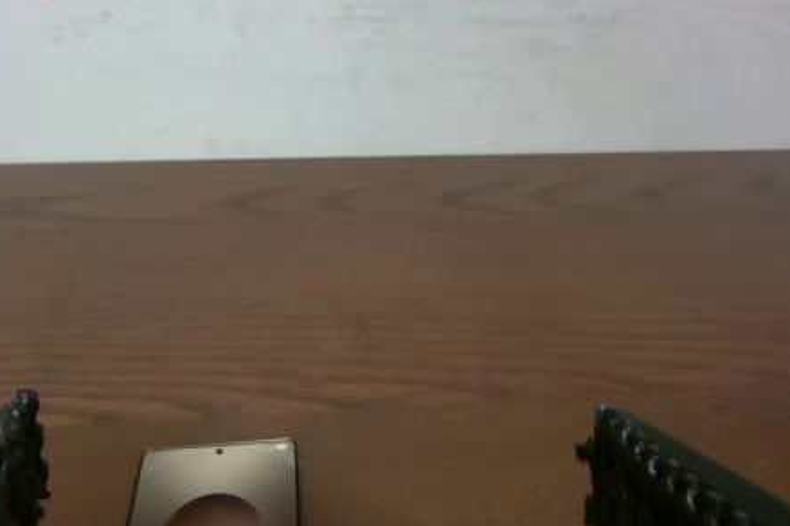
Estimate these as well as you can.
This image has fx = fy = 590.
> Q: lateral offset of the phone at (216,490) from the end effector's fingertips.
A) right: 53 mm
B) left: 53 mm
B) left: 53 mm
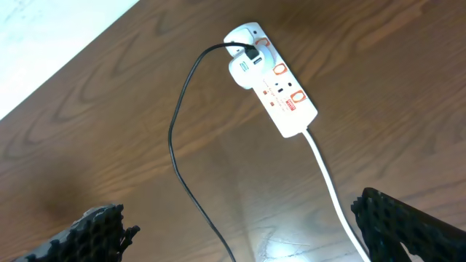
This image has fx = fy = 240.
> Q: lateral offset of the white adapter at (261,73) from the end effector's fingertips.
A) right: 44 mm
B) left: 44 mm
A) right: 44 mm
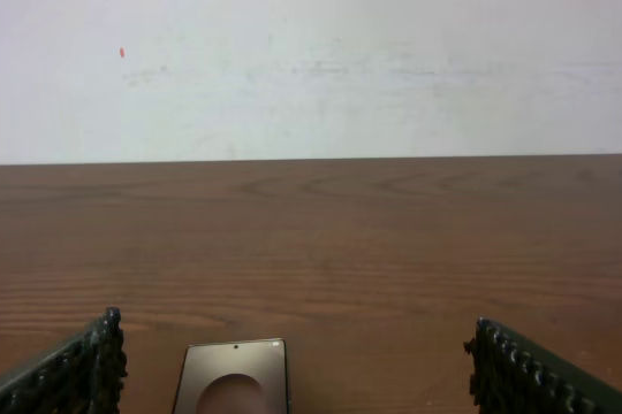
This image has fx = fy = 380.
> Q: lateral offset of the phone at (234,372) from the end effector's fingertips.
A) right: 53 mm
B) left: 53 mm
B) left: 53 mm
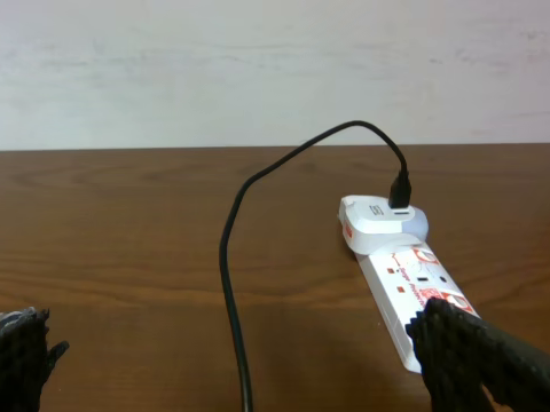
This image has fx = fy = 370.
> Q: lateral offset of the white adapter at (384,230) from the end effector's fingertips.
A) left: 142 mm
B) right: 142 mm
B) right: 142 mm
